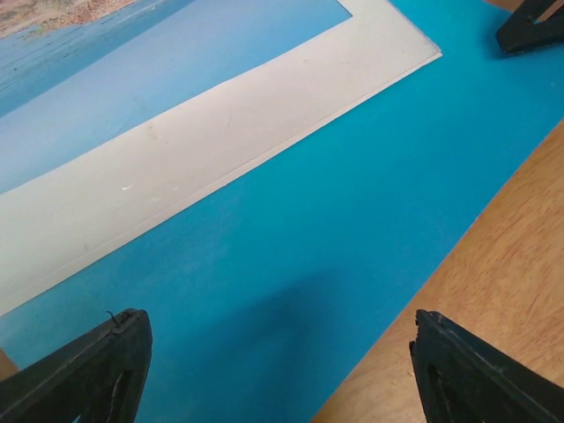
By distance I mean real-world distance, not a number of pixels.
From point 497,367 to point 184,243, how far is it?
12.0cm

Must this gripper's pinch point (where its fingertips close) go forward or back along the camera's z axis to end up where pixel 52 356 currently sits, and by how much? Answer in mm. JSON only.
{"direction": "back", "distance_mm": 30}

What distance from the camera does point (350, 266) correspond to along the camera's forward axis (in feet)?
0.497

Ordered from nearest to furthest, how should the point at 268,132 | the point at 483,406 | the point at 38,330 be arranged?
the point at 483,406
the point at 38,330
the point at 268,132

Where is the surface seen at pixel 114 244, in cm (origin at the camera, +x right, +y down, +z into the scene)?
(-7.1, 1.5, 14.8)

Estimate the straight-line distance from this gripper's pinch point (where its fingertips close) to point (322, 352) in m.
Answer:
0.053

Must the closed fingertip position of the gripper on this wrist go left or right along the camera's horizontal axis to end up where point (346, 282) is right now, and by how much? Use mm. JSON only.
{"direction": "right", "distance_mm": 29}

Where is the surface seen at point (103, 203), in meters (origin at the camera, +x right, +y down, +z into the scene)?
(-0.079, -0.003, 0.154)

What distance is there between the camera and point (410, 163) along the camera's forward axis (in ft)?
0.552

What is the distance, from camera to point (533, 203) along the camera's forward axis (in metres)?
0.172

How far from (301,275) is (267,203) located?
36mm

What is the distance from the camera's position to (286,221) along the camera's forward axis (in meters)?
0.157

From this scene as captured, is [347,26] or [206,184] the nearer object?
[206,184]

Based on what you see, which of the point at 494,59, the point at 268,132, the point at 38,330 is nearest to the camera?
the point at 38,330

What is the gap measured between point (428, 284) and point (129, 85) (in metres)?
0.176

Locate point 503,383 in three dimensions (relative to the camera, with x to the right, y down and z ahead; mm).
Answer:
(38, 30, 58)

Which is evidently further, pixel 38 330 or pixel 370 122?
pixel 370 122

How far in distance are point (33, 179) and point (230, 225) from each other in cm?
9.3

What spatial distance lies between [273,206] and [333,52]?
99 millimetres

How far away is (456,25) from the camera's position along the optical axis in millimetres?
206

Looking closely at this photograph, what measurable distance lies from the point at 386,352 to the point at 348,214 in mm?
61

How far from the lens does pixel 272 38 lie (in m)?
0.194

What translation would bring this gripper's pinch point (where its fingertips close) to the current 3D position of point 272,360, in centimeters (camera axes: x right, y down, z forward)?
(-0.3, 2.6, 4.1)

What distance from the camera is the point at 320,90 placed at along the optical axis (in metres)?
0.183

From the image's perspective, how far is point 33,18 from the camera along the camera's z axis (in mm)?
189

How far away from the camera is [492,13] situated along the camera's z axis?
210mm
